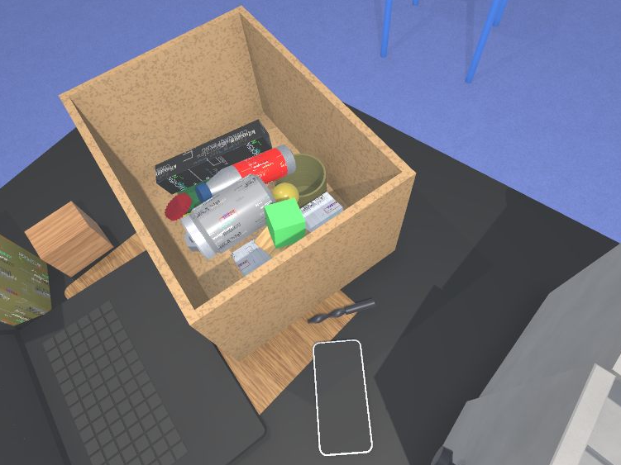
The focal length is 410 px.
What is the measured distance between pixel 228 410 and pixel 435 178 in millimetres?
506

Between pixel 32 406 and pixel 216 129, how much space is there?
0.526 meters

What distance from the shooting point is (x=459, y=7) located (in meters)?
1.897

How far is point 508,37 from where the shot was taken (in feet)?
5.866

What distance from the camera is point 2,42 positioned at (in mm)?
2007

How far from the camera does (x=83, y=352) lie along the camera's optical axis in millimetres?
621

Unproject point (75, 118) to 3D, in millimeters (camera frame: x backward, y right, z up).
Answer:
(-553, -315, 153)

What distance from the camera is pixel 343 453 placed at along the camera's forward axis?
541 mm

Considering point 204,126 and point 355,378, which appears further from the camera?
point 204,126

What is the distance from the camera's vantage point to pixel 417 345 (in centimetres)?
60.5

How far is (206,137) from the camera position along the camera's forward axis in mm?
784

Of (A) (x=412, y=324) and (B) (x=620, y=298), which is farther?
(A) (x=412, y=324)

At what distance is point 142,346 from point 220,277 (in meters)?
0.152

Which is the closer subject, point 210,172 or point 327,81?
point 210,172

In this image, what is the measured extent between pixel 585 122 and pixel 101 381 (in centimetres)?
177.4

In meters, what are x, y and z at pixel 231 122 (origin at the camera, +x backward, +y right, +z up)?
(-0.795, -0.152, 0.213)

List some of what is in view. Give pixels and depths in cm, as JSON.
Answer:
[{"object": "phone", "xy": [341, 398], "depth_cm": 57.1}, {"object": "block", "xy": [69, 239], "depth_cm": 63.6}, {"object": "ball", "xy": [285, 192], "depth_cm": 58.2}]

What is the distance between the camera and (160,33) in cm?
195.8
